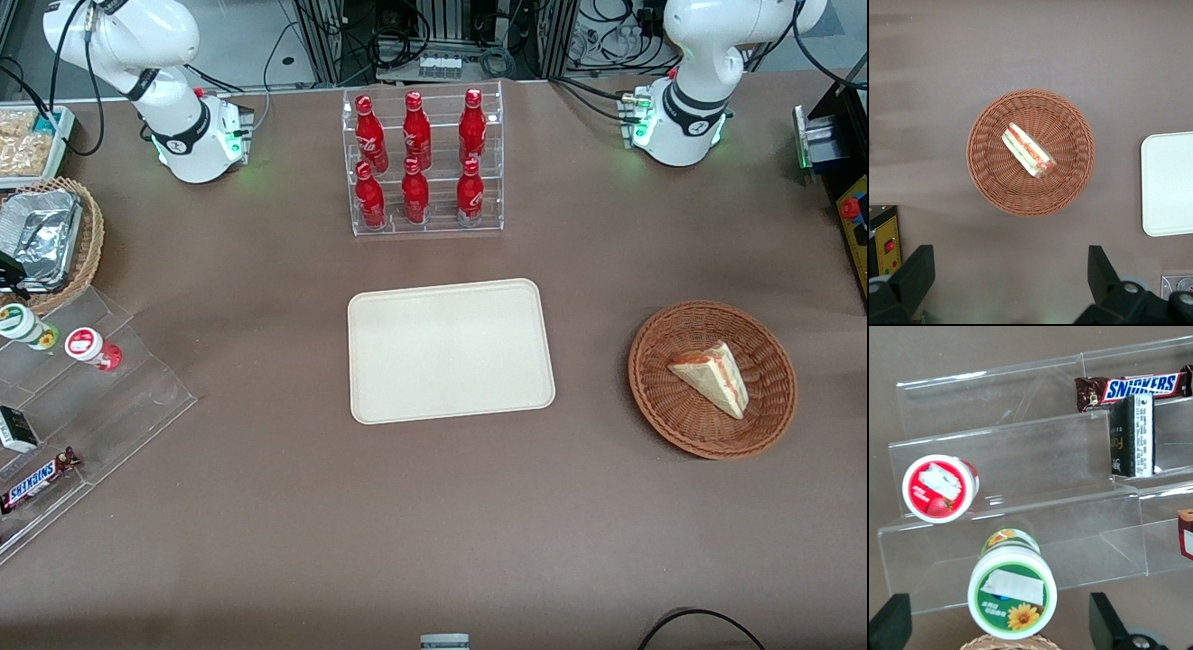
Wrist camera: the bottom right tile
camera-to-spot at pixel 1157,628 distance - 43.8 cm.
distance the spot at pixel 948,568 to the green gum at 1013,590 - 10.2 cm.
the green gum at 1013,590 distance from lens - 18.1 cm.
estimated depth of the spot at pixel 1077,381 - 37.5 cm.
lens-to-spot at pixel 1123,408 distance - 28.0 cm.
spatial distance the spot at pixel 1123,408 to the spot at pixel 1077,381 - 11.5 cm.
